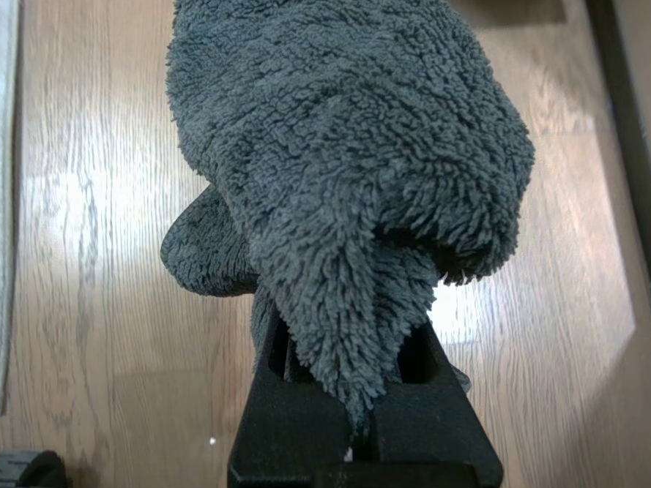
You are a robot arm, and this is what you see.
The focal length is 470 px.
From where the camera is, is the point at (534, 76) the more distant one compared to the point at (74, 482)?
Options: No | Yes
Answer: Yes
Give me the depth of the point at (69, 192).
Options: 67.1 centimetres | 129.7 centimetres | 250.8 centimetres
Answer: 67.1 centimetres
I want to know how far the point at (534, 76) is from the point at (564, 145).
Options: 5.0 centimetres | 3.2 centimetres | 12.2 centimetres | 7.8 centimetres
Answer: 12.2 centimetres
